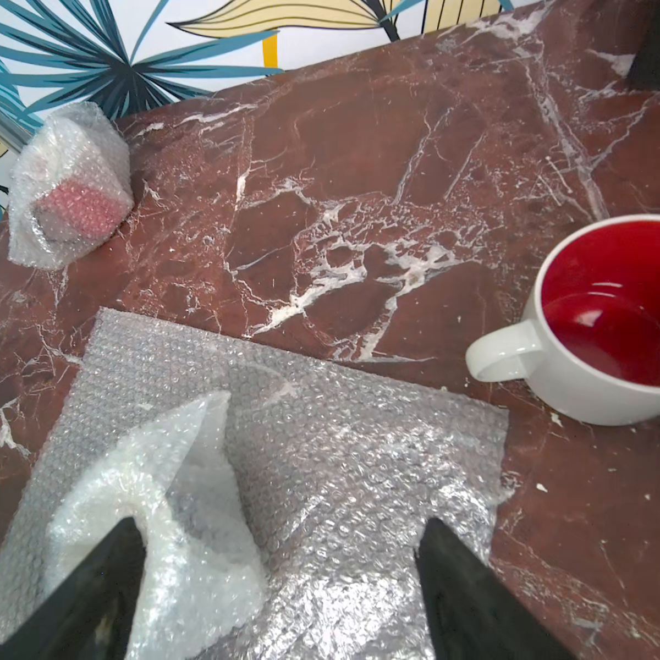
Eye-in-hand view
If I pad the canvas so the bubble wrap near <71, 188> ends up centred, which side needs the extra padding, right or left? left
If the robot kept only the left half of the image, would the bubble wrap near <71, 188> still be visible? yes
